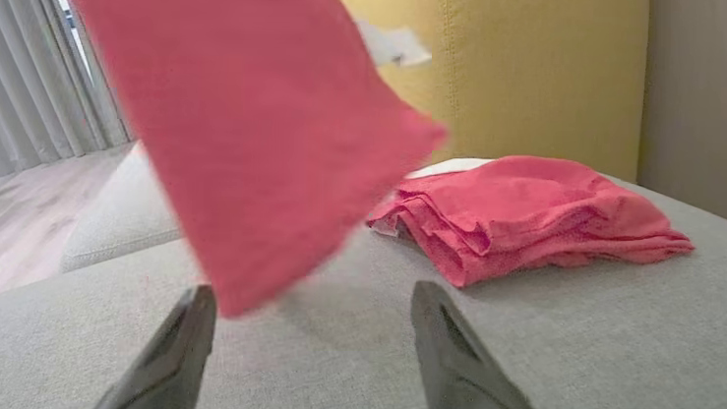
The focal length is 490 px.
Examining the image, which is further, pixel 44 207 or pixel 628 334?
pixel 44 207

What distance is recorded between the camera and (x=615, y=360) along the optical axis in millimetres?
250

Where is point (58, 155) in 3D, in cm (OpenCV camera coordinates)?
(-228.0, -37.8, 343.7)

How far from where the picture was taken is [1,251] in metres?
1.758

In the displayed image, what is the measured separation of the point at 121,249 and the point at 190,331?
62.2 cm

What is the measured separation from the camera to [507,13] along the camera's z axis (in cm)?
64.1

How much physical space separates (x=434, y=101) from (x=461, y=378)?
650 millimetres

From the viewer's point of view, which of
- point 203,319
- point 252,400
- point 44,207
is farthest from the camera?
point 44,207

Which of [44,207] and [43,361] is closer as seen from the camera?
[43,361]

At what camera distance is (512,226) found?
30.1 centimetres

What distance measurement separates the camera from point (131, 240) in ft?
2.094

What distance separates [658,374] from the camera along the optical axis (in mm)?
240

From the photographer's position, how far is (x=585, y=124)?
719 millimetres

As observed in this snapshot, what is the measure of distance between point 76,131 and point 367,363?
386.0cm

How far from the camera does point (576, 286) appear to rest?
309 mm

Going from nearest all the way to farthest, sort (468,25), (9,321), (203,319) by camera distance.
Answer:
(203,319), (9,321), (468,25)

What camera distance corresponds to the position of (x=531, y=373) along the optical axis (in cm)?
24.7

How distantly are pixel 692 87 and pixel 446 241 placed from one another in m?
0.547

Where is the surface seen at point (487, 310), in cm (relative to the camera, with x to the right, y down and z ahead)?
(7.3, 6.3, 29.4)

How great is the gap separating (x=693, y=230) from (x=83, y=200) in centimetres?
245.3

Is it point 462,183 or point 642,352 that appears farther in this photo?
point 462,183

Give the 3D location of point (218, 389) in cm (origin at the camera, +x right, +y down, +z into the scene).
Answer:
(-8.0, 10.3, 25.3)

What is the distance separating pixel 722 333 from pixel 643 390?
2.54 inches
